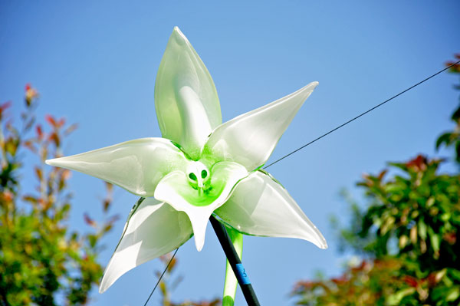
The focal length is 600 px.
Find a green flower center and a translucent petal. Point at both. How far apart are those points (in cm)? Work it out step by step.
Green flower center: pixel (198, 177), depth: about 92.6 cm
Translucent petal: pixel (129, 164), depth: about 91.1 cm
Gap in the image plane: about 10.7 cm
Depth gap = 92.6 - 91.1 = 1.5 cm
Distance = sqrt(gap in the image plane^2 + depth gap^2) = sqrt(10.7^2 + 1.5^2) = 10.8 cm
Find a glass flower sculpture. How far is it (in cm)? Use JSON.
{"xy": [198, 168], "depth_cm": 93.4}
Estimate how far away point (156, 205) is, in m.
0.927
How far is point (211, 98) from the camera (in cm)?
98.4
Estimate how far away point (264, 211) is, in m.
0.897
